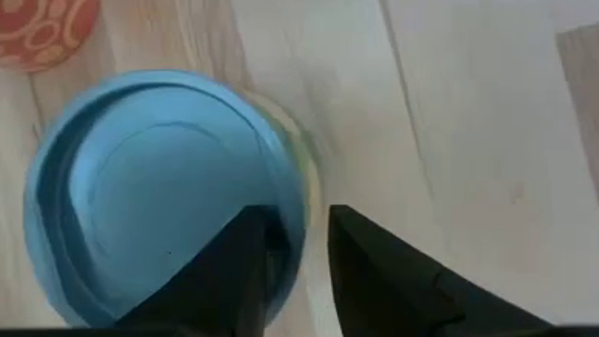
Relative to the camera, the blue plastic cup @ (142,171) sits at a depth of 11.3 centimeters.
